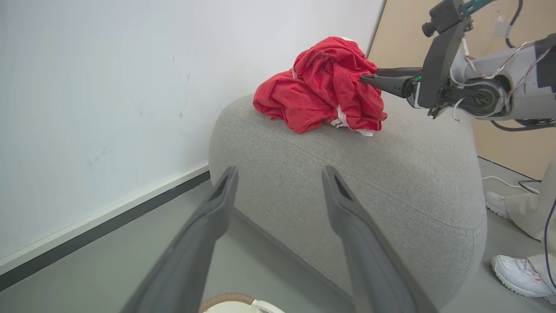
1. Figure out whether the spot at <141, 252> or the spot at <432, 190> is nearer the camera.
The spot at <432, 190> sits closer.
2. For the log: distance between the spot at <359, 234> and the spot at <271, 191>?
approx 34.1 centimetres
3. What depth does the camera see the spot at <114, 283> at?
42.3 centimetres or so.
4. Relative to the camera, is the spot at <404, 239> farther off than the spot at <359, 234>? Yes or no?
yes
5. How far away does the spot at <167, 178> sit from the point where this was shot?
Close to 58.3 centimetres.
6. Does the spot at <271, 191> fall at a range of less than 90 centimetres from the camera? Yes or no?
yes
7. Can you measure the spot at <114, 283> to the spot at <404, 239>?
Estimated: 56.2 centimetres.
